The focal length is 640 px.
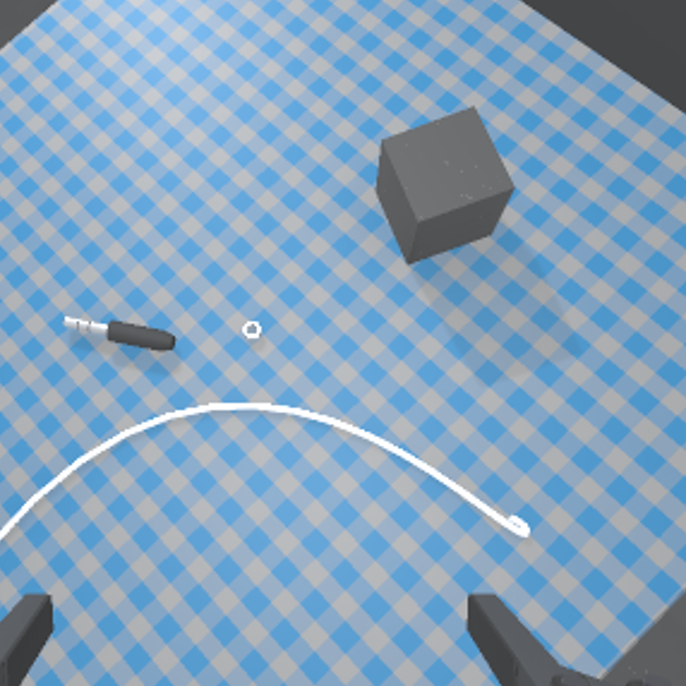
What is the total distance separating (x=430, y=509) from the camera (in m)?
0.352

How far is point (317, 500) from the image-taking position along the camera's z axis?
35.2 cm

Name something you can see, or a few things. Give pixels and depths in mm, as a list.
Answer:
- plug (125, 334): 367 mm
- block (442, 185): 353 mm

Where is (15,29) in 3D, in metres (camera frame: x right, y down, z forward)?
(-0.745, -0.704, 1.436)

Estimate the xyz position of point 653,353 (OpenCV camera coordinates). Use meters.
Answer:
(0.167, 0.009, 0.381)

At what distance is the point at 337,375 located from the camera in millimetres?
374

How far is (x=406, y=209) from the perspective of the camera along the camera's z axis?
14.13 inches

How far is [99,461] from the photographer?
0.356m

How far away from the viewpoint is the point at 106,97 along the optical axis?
432 mm

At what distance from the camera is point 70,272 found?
1.288 ft

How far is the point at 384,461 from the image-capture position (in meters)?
0.359
